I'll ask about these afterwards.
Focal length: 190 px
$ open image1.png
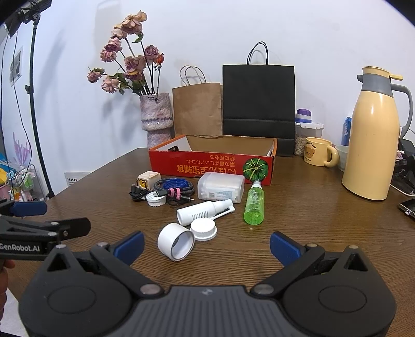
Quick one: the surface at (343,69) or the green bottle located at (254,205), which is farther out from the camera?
The surface at (343,69) is further away.
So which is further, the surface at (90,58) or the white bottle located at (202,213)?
The surface at (90,58) is deeper.
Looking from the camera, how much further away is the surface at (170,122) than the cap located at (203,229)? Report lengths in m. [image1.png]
Depth difference is 0.467 metres.
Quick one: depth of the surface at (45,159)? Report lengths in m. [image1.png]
Estimated at 1.178 metres.
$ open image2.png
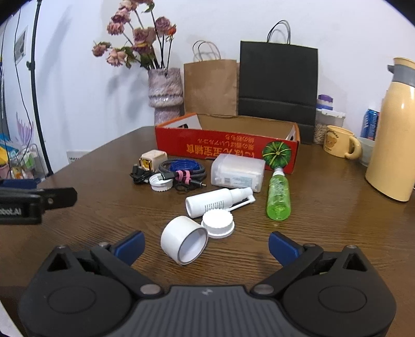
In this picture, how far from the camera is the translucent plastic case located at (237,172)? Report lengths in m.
Looks like 0.302 metres.
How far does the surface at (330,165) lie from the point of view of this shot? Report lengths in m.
Roughly 0.416 metres.
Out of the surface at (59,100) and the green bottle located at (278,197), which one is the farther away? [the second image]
Farther: the surface at (59,100)
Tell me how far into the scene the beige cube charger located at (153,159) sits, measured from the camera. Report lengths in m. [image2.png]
0.369 metres, roughly.
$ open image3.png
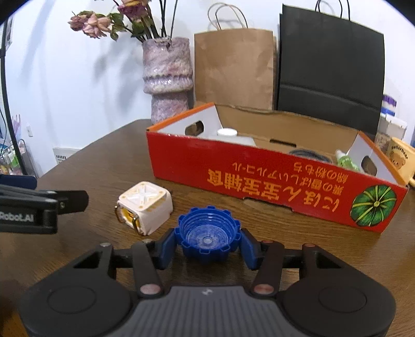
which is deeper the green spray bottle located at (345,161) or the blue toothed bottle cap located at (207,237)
It's the green spray bottle.
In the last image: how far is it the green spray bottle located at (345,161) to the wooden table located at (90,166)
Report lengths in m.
Looks like 0.457 metres.
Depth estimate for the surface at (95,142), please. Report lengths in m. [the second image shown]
The surface at (95,142) sits about 0.989 metres away.
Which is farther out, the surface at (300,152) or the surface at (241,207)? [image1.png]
The surface at (300,152) is the more distant one.
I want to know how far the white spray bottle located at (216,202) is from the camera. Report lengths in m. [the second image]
I'd say 0.253 metres.
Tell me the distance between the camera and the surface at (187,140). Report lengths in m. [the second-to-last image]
Looks like 0.426 metres.
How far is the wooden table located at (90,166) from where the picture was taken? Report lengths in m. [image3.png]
About 0.316 metres from the camera.
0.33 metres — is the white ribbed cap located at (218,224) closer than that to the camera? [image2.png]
yes
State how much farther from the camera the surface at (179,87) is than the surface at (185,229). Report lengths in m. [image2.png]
Looks like 0.463 metres.
